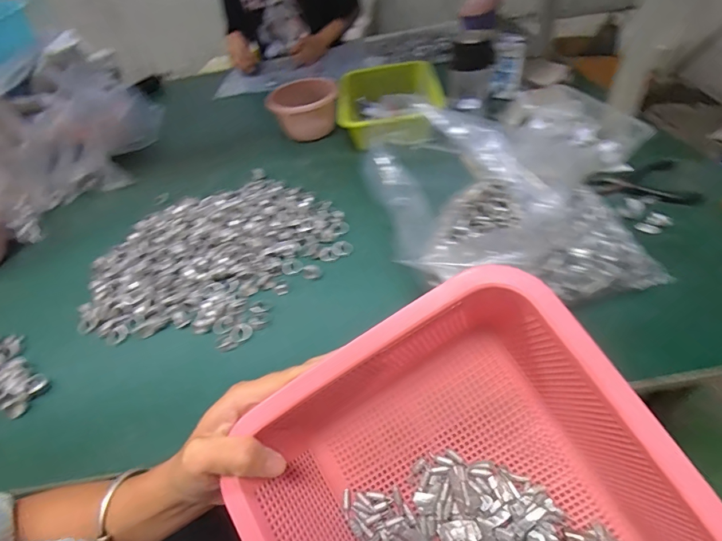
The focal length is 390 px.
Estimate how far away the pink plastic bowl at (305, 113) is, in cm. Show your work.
Edge pixels: (265, 105), (335, 105)
Physical size ≈ 14.9 cm
Size in the image = 335 - 265 = 70 px
Depth = focal length · physical size / size in the image = 390 · 14.9 / 70 = 83.0 cm
